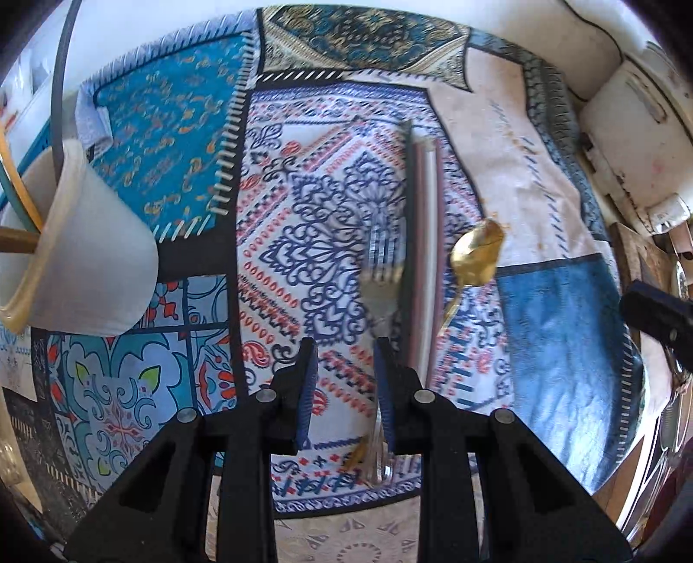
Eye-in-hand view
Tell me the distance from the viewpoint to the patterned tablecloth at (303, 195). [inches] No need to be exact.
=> 6 inches
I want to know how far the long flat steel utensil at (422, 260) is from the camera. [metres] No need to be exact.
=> 0.16 metres
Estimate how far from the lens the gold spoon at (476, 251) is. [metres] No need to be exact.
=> 0.16 metres
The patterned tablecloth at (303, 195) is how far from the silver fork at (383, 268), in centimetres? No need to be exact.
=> 7 centimetres
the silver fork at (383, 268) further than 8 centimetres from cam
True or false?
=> true
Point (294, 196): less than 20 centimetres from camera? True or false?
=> true
